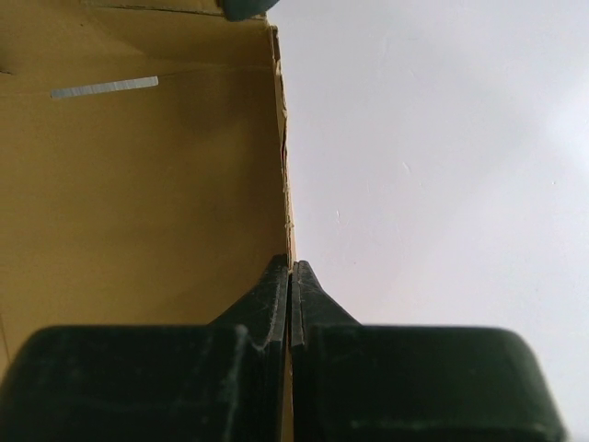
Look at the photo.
The surface at (547,32) is how far from the camera?
=> roughly 428 mm
Estimate the camera's range to the surface at (13,110).
=> roughly 184 mm
Quick one: the surface at (570,88) nearer the lens than the surface at (502,345)? Answer yes or no.
=> no
I'm trying to figure out if the surface at (445,302) or the surface at (231,169) is closer to the camera. Which?
=> the surface at (231,169)
How far does the camera sit from the surface at (353,199)?
=> roughly 578 mm
How far is the surface at (502,345) away from the surface at (570,88)?
=> roughly 545 mm
